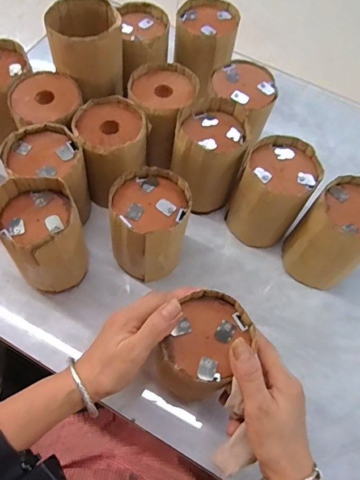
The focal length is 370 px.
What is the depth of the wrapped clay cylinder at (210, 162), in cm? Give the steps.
Edges: (218, 97), (201, 213)
Actual span ≈ 14.9 cm
Apparent span = √((218 − 201)² + (213 − 97)²) = 117 px
Depth = focal length × actual span / apparent span = 370 × 14.9 / 117 = 47.1 cm
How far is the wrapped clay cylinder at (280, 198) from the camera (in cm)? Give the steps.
Edges: (302, 140), (235, 238)
Actual span ≈ 14.5 cm
Apparent span = √((302 − 235)² + (238 − 140)²) = 119 px
Depth = focal length × actual span / apparent span = 370 × 14.5 / 119 = 45.1 cm
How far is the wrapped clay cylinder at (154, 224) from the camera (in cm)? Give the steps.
Edges: (149, 166), (149, 282)
Actual span ≈ 13.4 cm
Apparent span = 282 − 166 = 116 px
Depth = focal length × actual span / apparent span = 370 × 13.4 / 116 = 42.7 cm
